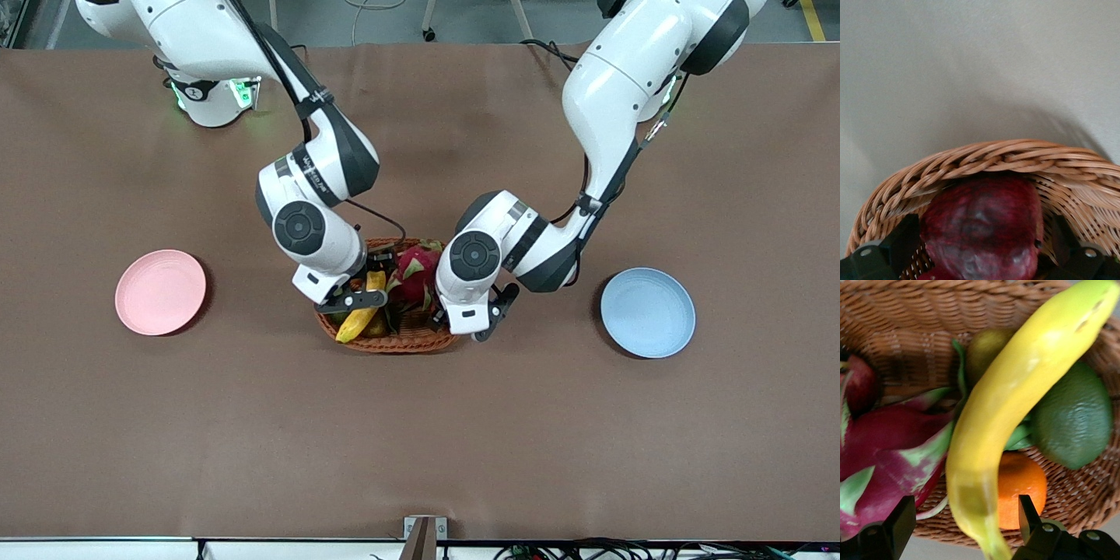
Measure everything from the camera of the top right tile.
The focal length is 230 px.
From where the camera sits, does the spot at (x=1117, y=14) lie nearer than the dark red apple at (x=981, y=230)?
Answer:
no
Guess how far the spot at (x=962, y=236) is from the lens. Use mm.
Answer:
~126mm
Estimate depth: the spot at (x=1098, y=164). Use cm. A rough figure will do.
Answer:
~11cm
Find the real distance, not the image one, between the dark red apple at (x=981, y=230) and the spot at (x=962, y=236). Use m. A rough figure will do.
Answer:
~0.01m
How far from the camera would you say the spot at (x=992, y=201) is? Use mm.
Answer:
~129mm
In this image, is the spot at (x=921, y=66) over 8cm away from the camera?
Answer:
yes
